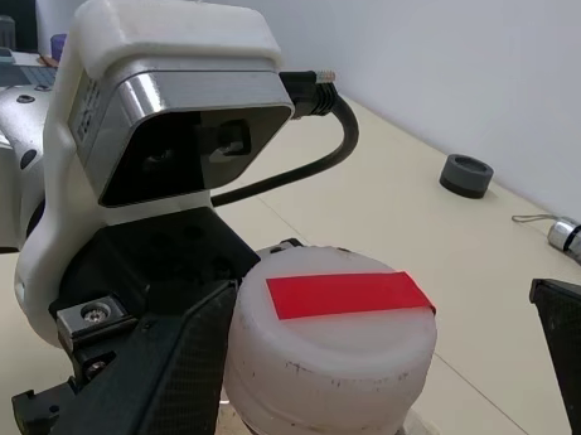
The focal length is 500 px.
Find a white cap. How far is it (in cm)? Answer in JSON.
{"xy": [325, 386], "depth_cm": 8.9}
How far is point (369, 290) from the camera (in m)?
0.107
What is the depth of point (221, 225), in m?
0.156
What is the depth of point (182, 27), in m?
0.106
